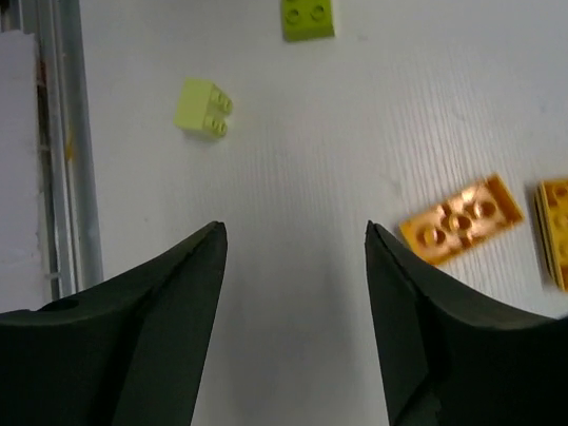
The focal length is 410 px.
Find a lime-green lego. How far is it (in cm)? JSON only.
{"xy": [306, 0], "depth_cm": 25.9}
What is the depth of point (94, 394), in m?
0.063
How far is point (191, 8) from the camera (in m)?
0.292
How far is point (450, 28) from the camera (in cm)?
26.4
